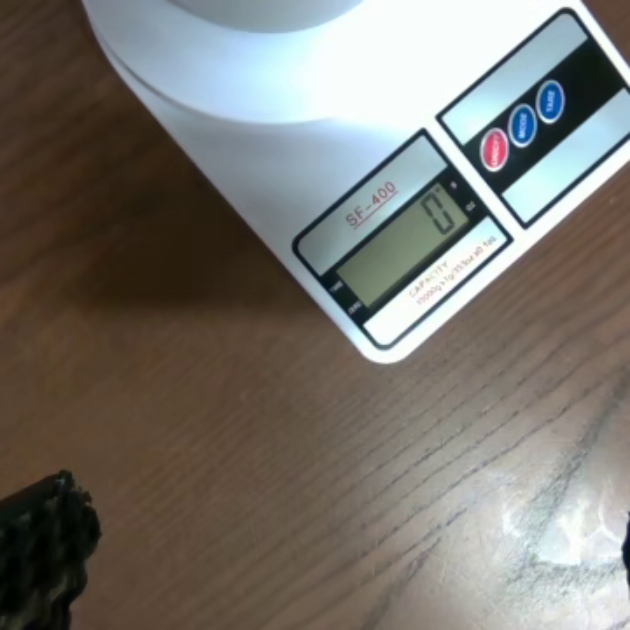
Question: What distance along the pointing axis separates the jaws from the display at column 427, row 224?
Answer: About 13.9 centimetres along the axis.

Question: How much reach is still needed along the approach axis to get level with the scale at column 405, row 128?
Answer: Something like 15.1 centimetres.

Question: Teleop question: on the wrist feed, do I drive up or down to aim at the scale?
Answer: Up, in the camera frame.

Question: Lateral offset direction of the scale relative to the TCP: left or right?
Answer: Confirmed: right.

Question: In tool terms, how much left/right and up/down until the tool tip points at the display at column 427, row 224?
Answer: The offset is 2.4 centimetres right and 0.8 centimetres up.

